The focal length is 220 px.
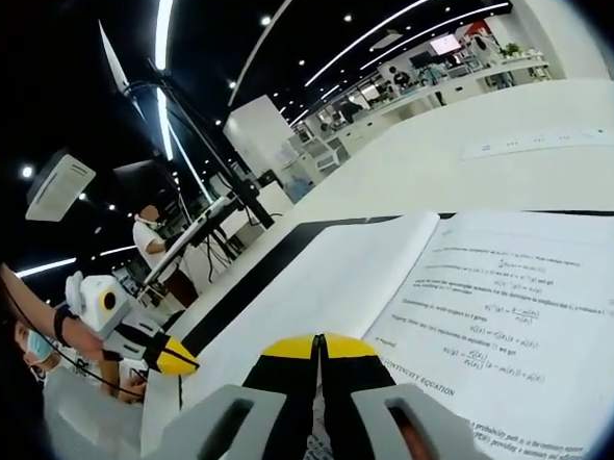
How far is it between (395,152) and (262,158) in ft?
13.406

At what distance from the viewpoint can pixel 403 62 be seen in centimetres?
390.6

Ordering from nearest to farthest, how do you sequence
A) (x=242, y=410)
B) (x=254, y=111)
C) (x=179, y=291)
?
(x=242, y=410) → (x=179, y=291) → (x=254, y=111)

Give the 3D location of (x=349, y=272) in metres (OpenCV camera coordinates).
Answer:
(0.037, 0.037, 0.190)

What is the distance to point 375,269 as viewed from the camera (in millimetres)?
168

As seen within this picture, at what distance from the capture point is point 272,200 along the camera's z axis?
6.438ft

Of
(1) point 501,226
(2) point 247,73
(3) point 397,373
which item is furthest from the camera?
(2) point 247,73

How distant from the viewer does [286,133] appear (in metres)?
4.395

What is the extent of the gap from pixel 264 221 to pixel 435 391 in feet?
1.999

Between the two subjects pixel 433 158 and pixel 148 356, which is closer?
pixel 148 356

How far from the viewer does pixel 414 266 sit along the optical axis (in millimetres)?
137

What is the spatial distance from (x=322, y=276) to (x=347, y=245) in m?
0.047

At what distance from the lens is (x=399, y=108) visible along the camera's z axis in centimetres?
223.4

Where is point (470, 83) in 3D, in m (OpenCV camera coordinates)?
(1.399, -1.309, 1.180)

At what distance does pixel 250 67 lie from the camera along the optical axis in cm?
309.8

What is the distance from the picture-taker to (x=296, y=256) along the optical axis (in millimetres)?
306

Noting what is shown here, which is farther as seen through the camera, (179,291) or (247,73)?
(247,73)

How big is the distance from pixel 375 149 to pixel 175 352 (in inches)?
26.29

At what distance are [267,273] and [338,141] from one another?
3015mm

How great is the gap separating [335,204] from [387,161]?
6.04 inches

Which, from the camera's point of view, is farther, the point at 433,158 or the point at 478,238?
the point at 433,158

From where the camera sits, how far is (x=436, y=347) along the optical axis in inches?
3.21

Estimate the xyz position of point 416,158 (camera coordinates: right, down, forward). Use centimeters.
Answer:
(19.0, -12.7, 33.5)
